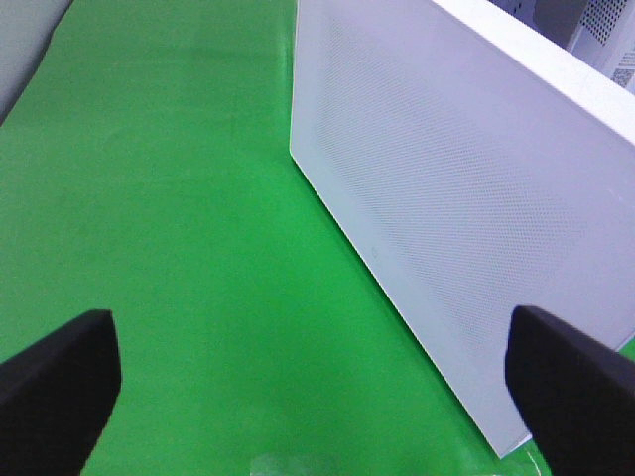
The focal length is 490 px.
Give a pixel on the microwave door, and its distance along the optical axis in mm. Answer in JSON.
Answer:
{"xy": [456, 198], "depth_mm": 286}

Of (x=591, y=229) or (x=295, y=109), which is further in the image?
(x=295, y=109)

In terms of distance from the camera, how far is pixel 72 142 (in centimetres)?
51.6

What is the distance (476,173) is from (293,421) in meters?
0.202

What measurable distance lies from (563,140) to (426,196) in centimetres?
10.8

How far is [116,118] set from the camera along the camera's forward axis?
0.547 meters

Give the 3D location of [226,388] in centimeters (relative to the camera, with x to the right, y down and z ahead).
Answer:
(-6.2, 12.0, 34.4)

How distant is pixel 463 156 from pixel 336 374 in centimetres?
18.3

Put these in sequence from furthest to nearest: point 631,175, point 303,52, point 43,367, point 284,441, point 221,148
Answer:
point 221,148, point 303,52, point 284,441, point 631,175, point 43,367

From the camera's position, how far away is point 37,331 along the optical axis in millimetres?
362

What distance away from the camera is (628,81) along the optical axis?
48.4 cm

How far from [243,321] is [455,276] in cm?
16.7

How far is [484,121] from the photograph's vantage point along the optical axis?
25.0 cm

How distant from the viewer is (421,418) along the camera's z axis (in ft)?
1.108

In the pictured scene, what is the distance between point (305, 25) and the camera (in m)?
0.396

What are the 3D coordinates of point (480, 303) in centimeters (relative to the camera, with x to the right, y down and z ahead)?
(9.9, 5.2, 29.4)

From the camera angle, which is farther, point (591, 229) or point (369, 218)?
point (369, 218)

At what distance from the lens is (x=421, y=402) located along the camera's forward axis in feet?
1.134
